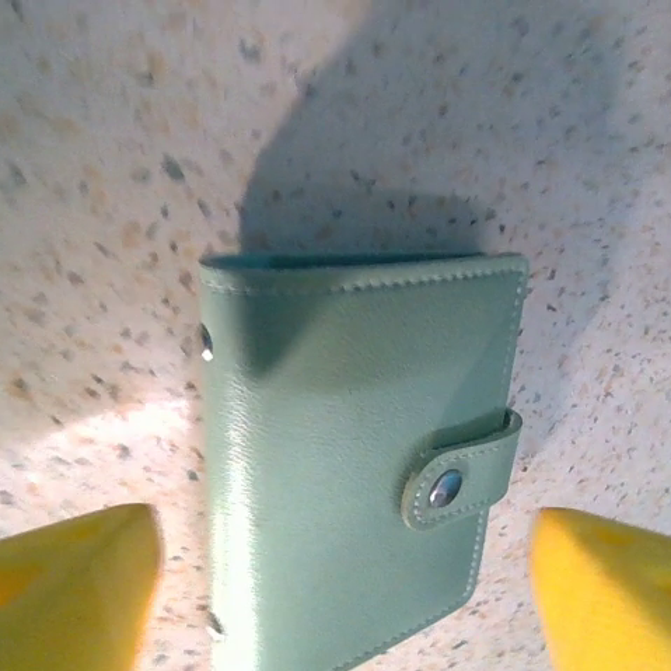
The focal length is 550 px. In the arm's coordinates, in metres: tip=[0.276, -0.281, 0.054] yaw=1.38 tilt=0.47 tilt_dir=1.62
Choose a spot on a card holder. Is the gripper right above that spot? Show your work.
Card holder: at (362, 426)
Spot straight below the gripper: (297, 469)
Offset right in the picture ≈ 0.015 m
Offset up in the picture ≈ 0.006 m
Picture right, in the arm's axes = (cos(yaw), sin(yaw)) = (cos(1.38), sin(1.38)) = (0.190, 0.982)
Picture up, in the arm's axes = (-sin(yaw), cos(yaw)) = (-0.982, 0.190)
Move = offset right × picture right + offset up × picture up = 0.015 × (0.190, 0.982) + 0.006 × (-0.982, 0.190) = (-0.003, 0.016) m
Target = tip + move = (0.276, -0.281) + (-0.003, 0.016) = (0.273, -0.265) m
Length of the move = √((-0.003)² + 0.016²) = 0.016 m
Lined up (within 0.02 m)? 0.016 < 0.02, so yes
